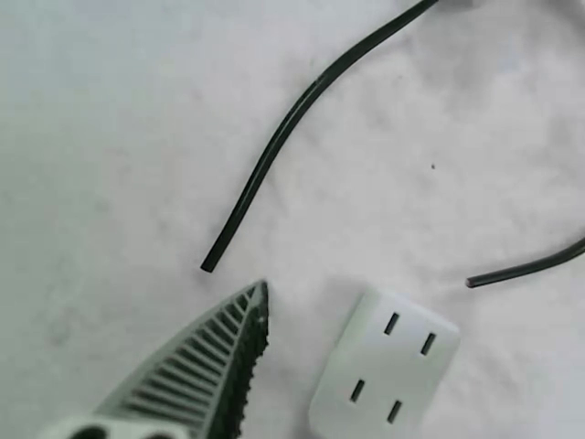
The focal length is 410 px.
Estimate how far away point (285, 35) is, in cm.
13.4
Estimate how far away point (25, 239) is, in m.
0.138
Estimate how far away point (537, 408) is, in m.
0.134
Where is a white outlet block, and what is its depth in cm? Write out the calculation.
Pixel: (384, 366)
Endpoints: (331, 353), (429, 402)
Size in pixels = √((429 − 331)² + (402 − 353)²) = 110 px
Real size ≈ 3.5 cm
Distance = focal length × real size / size in pixels = 410 × 3.5 / 110 = 13.0 cm
